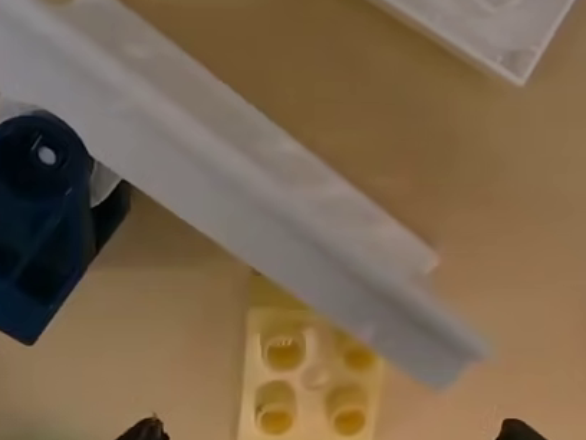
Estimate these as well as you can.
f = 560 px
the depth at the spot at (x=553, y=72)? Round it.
Approximately 13 centimeters
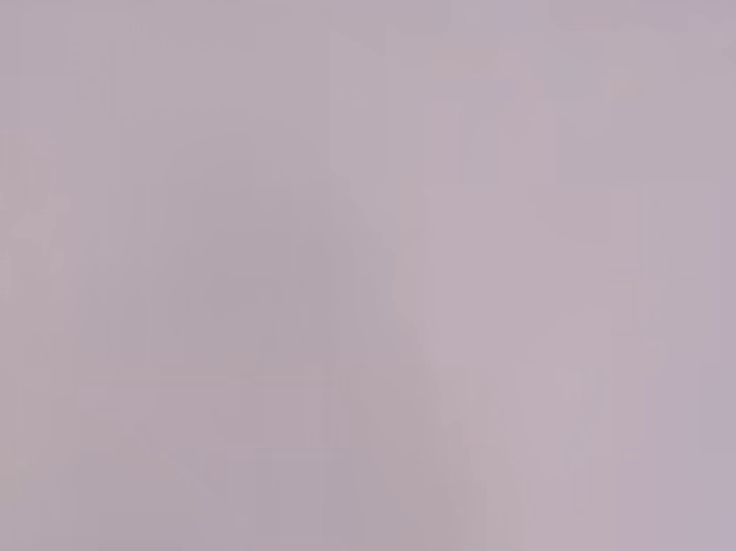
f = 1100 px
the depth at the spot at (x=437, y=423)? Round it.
Approximately 28 centimeters
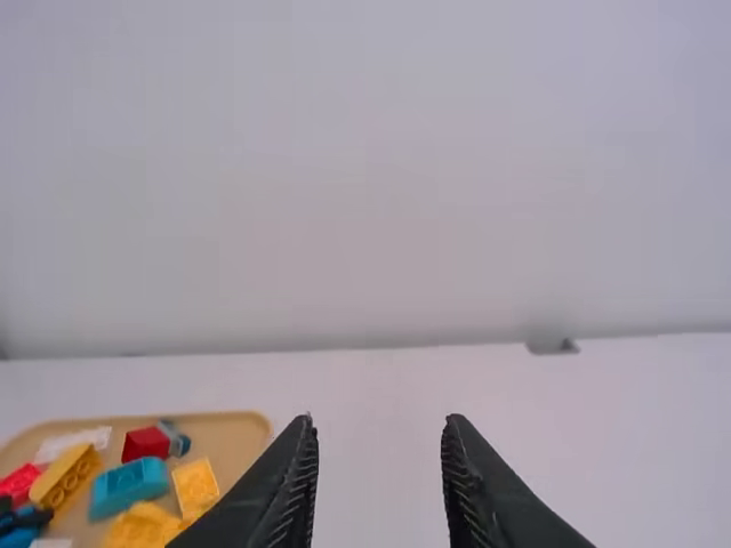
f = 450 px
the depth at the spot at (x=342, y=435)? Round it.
Approximately 46 centimeters
